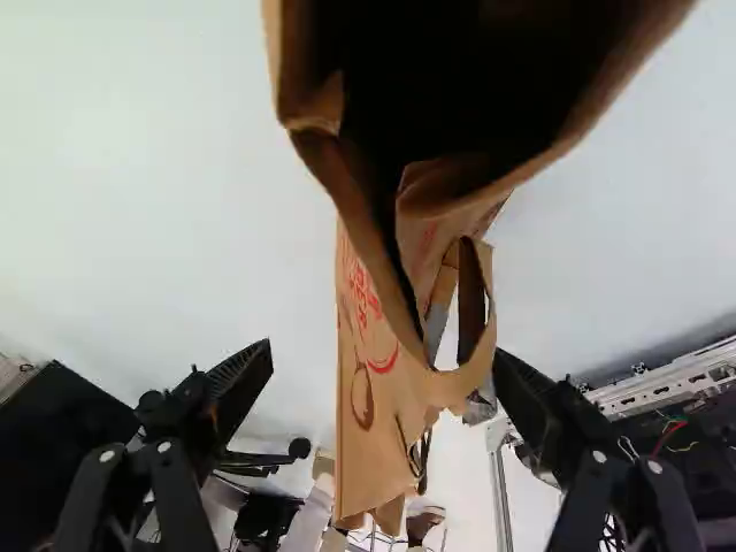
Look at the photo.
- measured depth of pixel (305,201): 0.419 metres
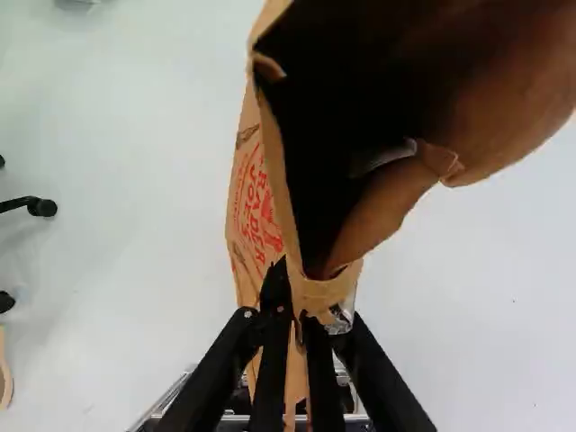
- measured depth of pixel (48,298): 0.777 metres
